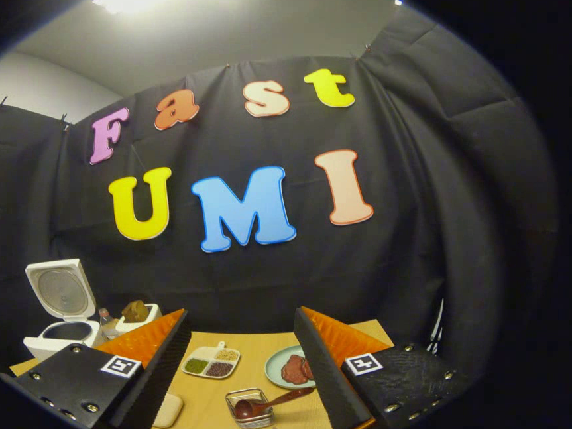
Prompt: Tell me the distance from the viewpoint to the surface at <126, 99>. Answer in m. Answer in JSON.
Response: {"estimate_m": 0.719}

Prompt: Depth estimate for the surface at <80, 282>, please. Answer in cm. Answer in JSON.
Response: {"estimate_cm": 38.0}

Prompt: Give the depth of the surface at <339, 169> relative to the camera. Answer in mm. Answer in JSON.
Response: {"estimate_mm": 721}

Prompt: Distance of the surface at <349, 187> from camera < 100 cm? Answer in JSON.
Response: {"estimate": true}

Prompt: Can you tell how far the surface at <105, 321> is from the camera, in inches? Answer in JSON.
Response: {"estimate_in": 15.2}

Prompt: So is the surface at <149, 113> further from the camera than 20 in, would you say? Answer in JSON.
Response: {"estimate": true}

